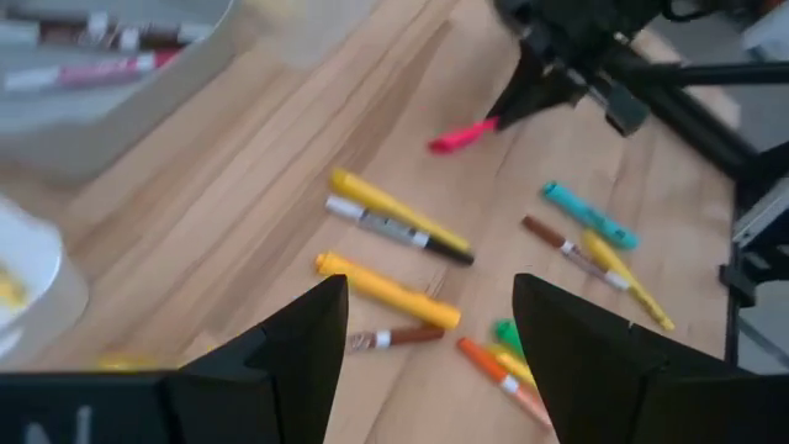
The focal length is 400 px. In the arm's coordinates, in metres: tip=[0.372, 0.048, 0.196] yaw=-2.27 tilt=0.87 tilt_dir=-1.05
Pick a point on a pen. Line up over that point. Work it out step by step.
Pen: pixel (343, 207)
Going straight down, the gripper lands at: (305, 372)
Gap right in the picture ≈ 0.016 m
Gap up in the picture ≈ 0.125 m
Picture right, in the arm's axes = (cos(yaw), sin(yaw)) = (cos(-2.27), sin(-2.27)) = (-0.644, -0.765)
Picture up, in the arm's axes = (-sin(yaw), cos(yaw)) = (0.765, -0.644)
Move = gap right * picture right + gap up * picture up = 0.016 * (-0.644, -0.765) + 0.125 * (0.765, -0.644) = (0.085, -0.093) m
New position = tip + move = (0.372, 0.048) + (0.085, -0.093) = (0.457, -0.045) m
Length of the move = sqrt(0.085^2 + (-0.093)^2) = 0.126 m
Lined up already (within 0.02 m)? 0.126 >= 0.02, so no
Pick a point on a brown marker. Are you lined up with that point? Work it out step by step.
Brown marker: pixel (367, 339)
Going straight down, the gripper lands at: (305, 372)
Gap right in the picture ≈ 0.043 m
Gap up in the picture ≈ 0.023 m
Picture right, in the arm's axes = (cos(yaw), sin(yaw)) = (cos(-2.27), sin(-2.27)) = (-0.644, -0.765)
Picture up, in the arm's axes = (-sin(yaw), cos(yaw)) = (0.765, -0.644)
Move = gap right * picture right + gap up * picture up = 0.043 * (-0.644, -0.765) + 0.023 * (0.765, -0.644) = (-0.010, -0.048) m
New position = tip + move = (0.372, 0.048) + (-0.010, -0.048) = (0.362, 0.000) m
Length of the move = sqrt((-0.010)^2 + (-0.048)^2) = 0.049 m
Lined up (within 0.02 m)? 0.049 >= 0.02, so no
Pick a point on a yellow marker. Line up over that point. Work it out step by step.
Yellow marker: pixel (376, 285)
Going straight down, the gripper lands at: (305, 372)
Gap right in the picture ≈ 0.044 m
Gap up in the picture ≈ 0.062 m
Picture right, in the arm's axes = (cos(yaw), sin(yaw)) = (cos(-2.27), sin(-2.27)) = (-0.644, -0.765)
Picture up, in the arm's axes = (-sin(yaw), cos(yaw)) = (0.765, -0.644)
Move = gap right * picture right + gap up * picture up = 0.044 * (-0.644, -0.765) + 0.062 * (0.765, -0.644) = (0.019, -0.074) m
New position = tip + move = (0.372, 0.048) + (0.019, -0.074) = (0.391, -0.026) m
Length of the move = sqrt(0.019^2 + (-0.074)^2) = 0.076 m
Lined up already (within 0.02 m)? 0.076 >= 0.02, so no
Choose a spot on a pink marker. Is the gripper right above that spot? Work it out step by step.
Pink marker: pixel (118, 69)
Going straight down, the gripper lands at: (305, 372)
Gap right in the picture ≈ -0.163 m
Gap up in the picture ≈ 0.205 m
Picture right, in the arm's axes = (cos(yaw), sin(yaw)) = (cos(-2.27), sin(-2.27)) = (-0.644, -0.765)
Picture up, in the arm's axes = (-sin(yaw), cos(yaw)) = (0.765, -0.644)
Move = gap right * picture right + gap up * picture up = -0.163 * (-0.644, -0.765) + 0.205 * (0.765, -0.644) = (0.262, -0.007) m
New position = tip + move = (0.372, 0.048) + (0.262, -0.007) = (0.634, 0.041) m
Length of the move = sqrt(0.262^2 + (-0.007)^2) = 0.262 m
Lined up (within 0.02 m)? 0.262 >= 0.02, so no
